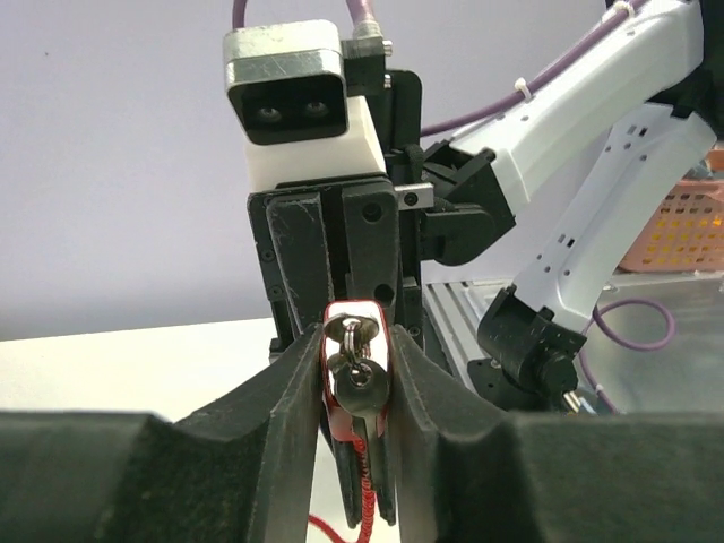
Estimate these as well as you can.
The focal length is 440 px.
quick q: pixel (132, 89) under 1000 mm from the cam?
Yes.
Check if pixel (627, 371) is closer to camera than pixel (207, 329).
Yes.
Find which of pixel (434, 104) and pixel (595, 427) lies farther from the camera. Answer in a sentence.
Pixel (434, 104) lies farther out.
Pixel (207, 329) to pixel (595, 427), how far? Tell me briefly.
Around 685 mm, point to point.
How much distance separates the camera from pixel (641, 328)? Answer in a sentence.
Pixel (641, 328) sits about 612 mm away.
